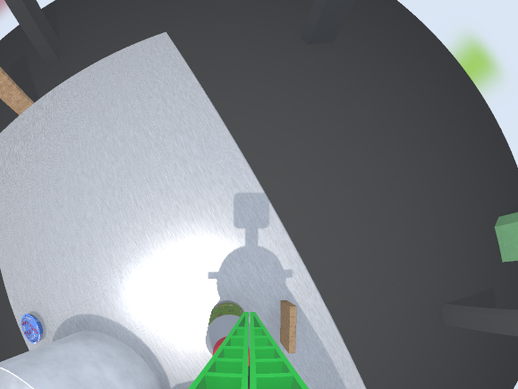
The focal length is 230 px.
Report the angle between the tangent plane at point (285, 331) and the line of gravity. 1 deg
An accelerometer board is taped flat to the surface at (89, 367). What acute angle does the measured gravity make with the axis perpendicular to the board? 89 deg
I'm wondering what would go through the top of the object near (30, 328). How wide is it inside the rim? 1.8 in
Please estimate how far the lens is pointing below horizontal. 71 deg
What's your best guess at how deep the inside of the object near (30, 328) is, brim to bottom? 0.6 in
